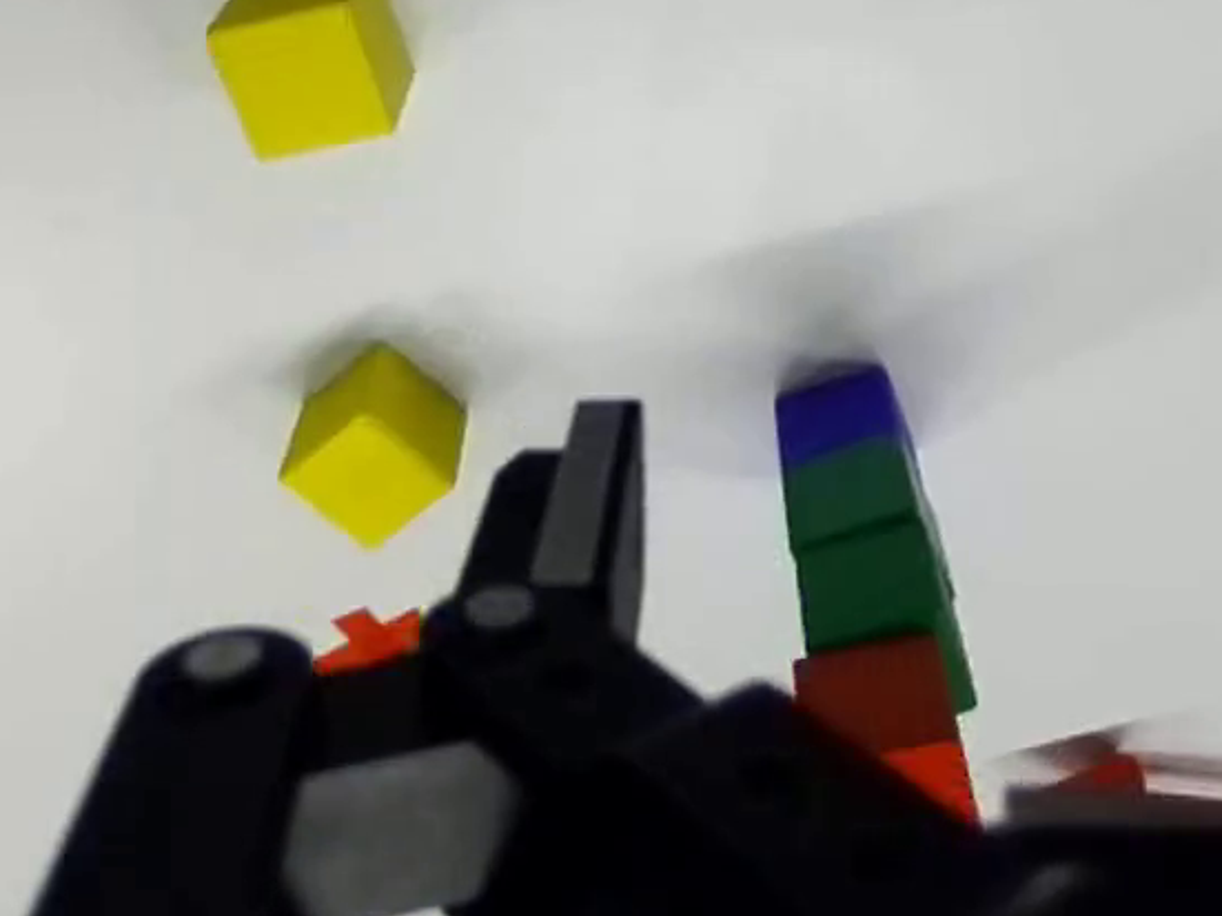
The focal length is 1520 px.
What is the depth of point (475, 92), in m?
0.57
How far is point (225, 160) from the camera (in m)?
0.57
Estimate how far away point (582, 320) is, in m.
0.62
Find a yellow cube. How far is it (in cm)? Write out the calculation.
Pixel: (304, 43)
Endpoints: (225, 85), (397, 28)
Apparent size = sqrt((397 - 225)^2 + (85 - 28)^2) = 181 px
True size: about 6.1 cm
Depth = focal length * true size / apparent size = 1520 * 6.1 / 181 = 51.2 cm
